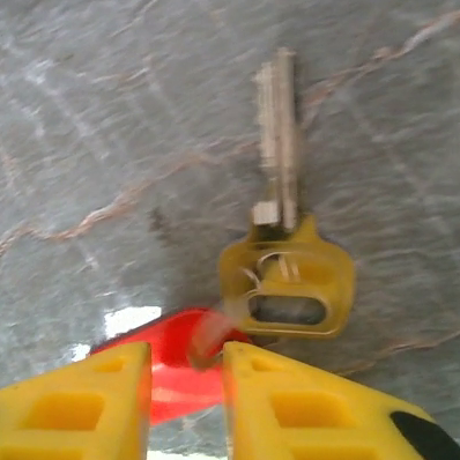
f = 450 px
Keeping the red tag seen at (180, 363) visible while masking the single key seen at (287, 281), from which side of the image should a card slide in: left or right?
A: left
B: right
B
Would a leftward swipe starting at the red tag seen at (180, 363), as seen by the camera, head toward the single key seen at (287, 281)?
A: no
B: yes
A
